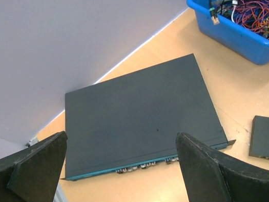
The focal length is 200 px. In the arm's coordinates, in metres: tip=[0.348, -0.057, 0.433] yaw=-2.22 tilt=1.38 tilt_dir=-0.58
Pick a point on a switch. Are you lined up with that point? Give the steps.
Switch: at (122, 138)
Where the gripper would land, going straight down: (179, 193)
Offset right in the picture ≈ -0.136 m
Offset up in the picture ≈ 0.145 m
Picture right, in the arm's axes = (cos(yaw), sin(yaw)) = (cos(-2.22), sin(-2.22)) = (-0.605, -0.797)
Picture up, in the arm's axes = (-sin(yaw), cos(yaw)) = (0.797, -0.605)
Move = offset right * picture right + offset up * picture up = -0.136 * (-0.605, -0.797) + 0.145 * (0.797, -0.605) = (0.198, 0.021) m
New position = tip + move = (0.348, -0.057) + (0.198, 0.021) = (0.546, -0.036) m
Length of the move = sqrt(0.198^2 + 0.021^2) = 0.199 m
Lined up (within 0.02 m)? 0.199 >= 0.02, so no
